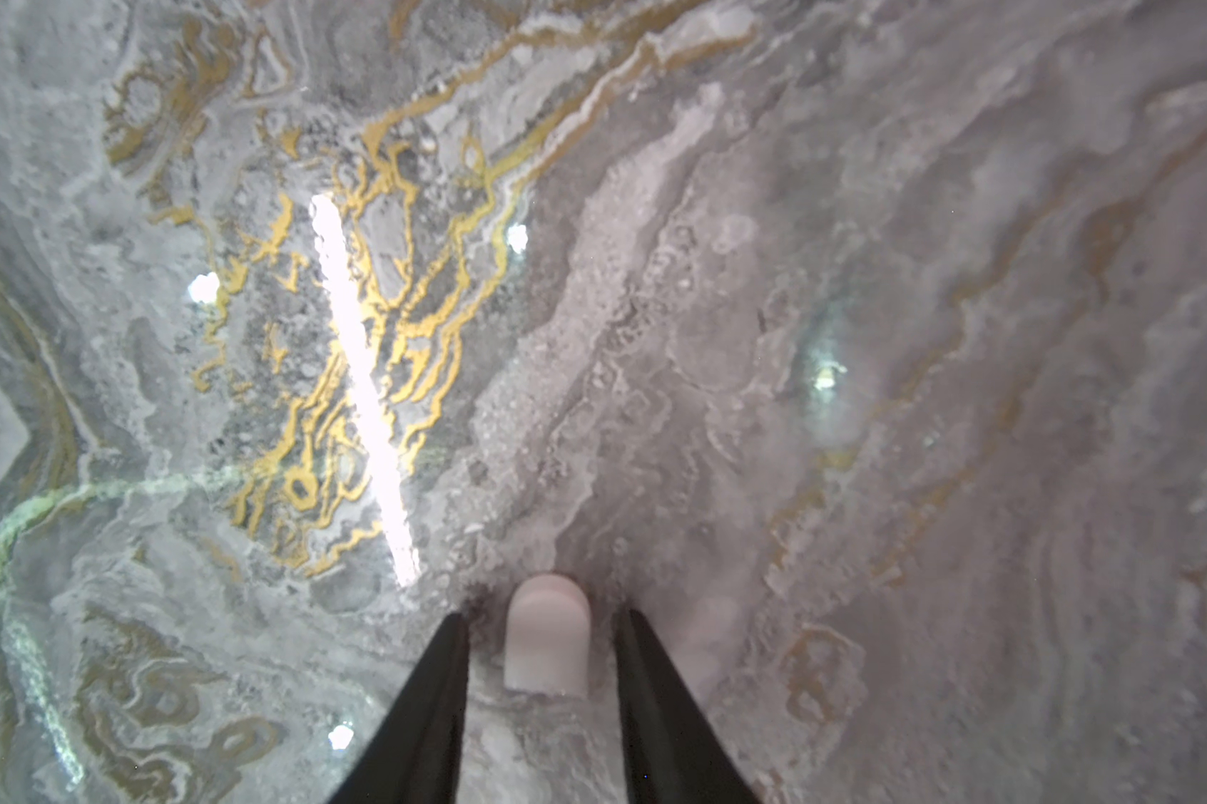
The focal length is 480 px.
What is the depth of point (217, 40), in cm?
7.8
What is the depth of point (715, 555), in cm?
9.0
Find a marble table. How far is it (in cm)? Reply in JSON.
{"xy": [891, 318], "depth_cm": 7.9}
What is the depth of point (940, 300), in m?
0.08
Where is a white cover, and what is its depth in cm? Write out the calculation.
Location: (546, 638)
Endpoints: (505, 632), (591, 637)
Size in pixels = sqrt((591 - 505)^2 + (637 - 632)^2) = 86 px
Real size: about 1.6 cm
Distance = focal length * real size / size in pixels = 480 * 1.6 / 86 = 8.9 cm
